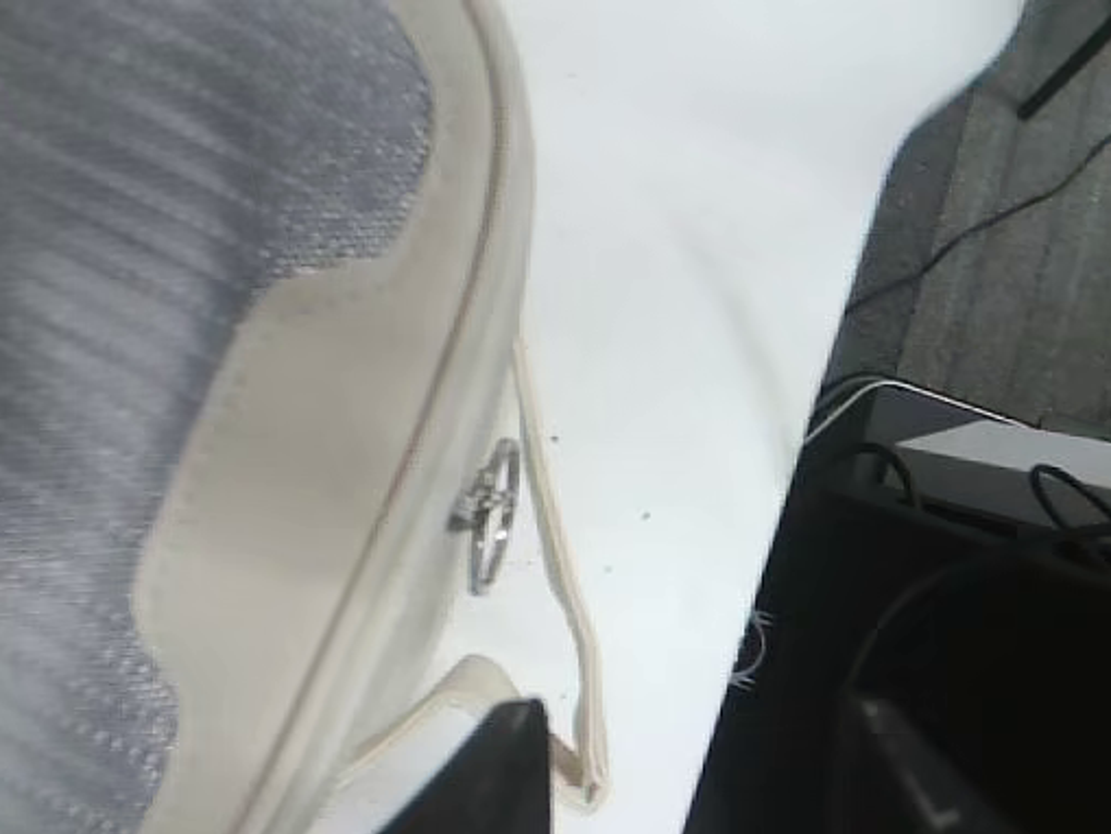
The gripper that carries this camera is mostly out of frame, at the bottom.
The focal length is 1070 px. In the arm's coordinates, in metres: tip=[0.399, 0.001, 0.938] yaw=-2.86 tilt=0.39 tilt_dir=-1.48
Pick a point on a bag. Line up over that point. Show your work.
Bag: pixel (160, 437)
Where the gripper would land: (628, 624)
Gap right in the picture: about -0.070 m
Gap up in the picture: about 0.042 m
Picture right, in the arm's axes = (cos(yaw), sin(yaw)) = (cos(-2.86), sin(-2.86)) = (-0.961, -0.278)
Picture up, in the arm's axes = (-sin(yaw), cos(yaw)) = (0.278, -0.961)
Move = gap right * picture right + gap up * picture up = -0.070 * (-0.961, -0.278) + 0.042 * (0.278, -0.961) = (0.079, -0.021) m
Target = tip + move = (0.399, 0.001) + (0.079, -0.021) = (0.478, -0.020) m
Distance to move = sqrt(0.079^2 + (-0.021)^2) = 0.082 m
Lined up before the move (within 0.02 m)? 0.082 >= 0.02, so no
